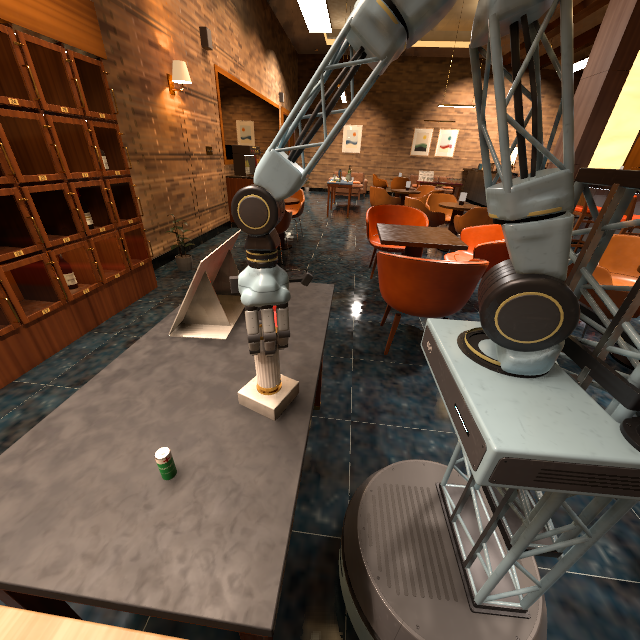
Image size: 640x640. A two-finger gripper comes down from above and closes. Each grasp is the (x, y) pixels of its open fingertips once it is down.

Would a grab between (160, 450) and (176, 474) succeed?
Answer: Yes

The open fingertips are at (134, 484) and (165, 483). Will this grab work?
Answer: No

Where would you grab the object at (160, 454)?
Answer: [[152, 470], [179, 456]]

